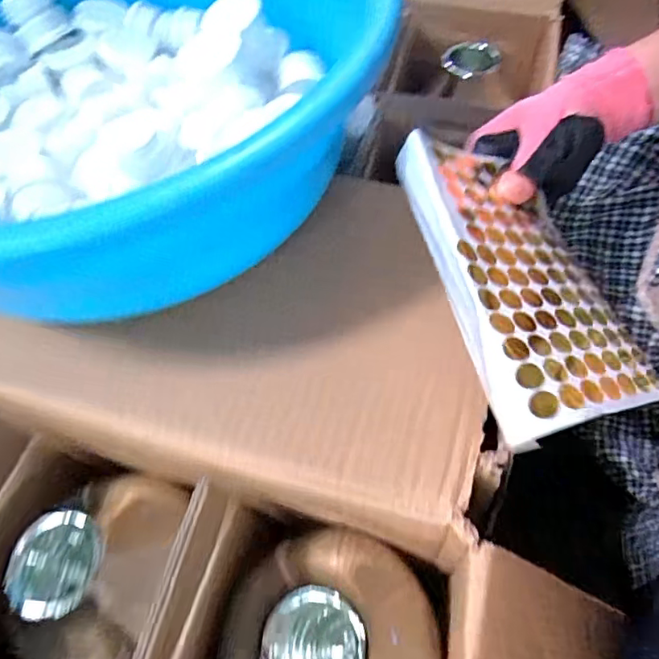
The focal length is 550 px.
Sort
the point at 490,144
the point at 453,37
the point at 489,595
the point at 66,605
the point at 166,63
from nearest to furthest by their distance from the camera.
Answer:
the point at 489,595
the point at 66,605
the point at 490,144
the point at 166,63
the point at 453,37

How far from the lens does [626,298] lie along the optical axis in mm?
462

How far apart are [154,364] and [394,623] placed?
20.8 cm

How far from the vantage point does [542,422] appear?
222 millimetres

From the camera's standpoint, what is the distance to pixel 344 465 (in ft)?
0.982

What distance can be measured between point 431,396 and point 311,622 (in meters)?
0.132

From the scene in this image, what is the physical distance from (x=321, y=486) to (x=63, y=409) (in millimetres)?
159

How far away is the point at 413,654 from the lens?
1.040 feet

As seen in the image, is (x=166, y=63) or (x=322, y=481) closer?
(x=322, y=481)

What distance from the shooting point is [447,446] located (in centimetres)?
30.0

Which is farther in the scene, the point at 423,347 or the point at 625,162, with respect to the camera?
the point at 625,162

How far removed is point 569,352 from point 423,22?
42.4 centimetres

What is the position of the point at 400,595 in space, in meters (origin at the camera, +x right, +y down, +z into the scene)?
(0.043, 0.161, 0.335)

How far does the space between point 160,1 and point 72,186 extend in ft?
0.671

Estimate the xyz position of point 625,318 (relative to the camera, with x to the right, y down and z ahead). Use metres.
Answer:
(0.256, -0.010, 0.462)

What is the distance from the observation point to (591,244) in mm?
471

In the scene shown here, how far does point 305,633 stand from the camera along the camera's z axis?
0.271 meters

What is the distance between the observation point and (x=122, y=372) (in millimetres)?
328

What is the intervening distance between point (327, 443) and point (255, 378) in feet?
0.188

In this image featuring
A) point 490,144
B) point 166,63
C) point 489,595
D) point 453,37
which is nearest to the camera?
point 489,595

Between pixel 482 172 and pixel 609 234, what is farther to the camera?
pixel 609 234

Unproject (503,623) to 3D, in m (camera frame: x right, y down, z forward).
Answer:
(0.084, 0.142, 0.266)

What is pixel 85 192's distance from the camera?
370 millimetres
